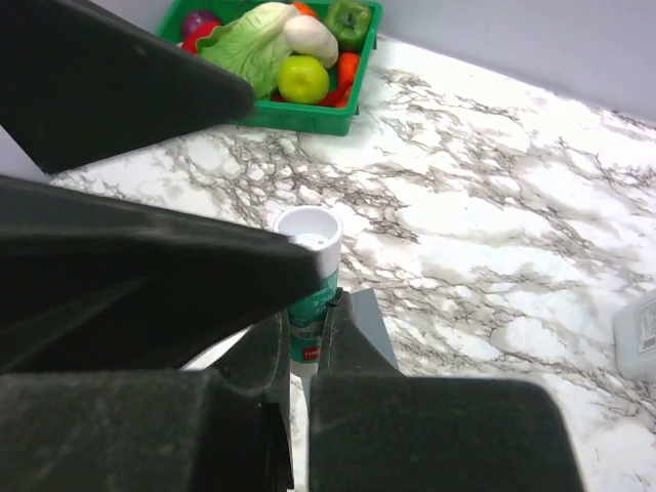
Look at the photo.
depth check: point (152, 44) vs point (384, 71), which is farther Point (384, 71)
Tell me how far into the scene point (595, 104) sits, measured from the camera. 23.1 inches
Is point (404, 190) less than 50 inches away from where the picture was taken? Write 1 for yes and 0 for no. 1
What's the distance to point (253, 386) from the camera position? 2.7 inches
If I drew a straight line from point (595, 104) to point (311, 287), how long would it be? 26.6 inches
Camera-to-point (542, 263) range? 19.2 inches
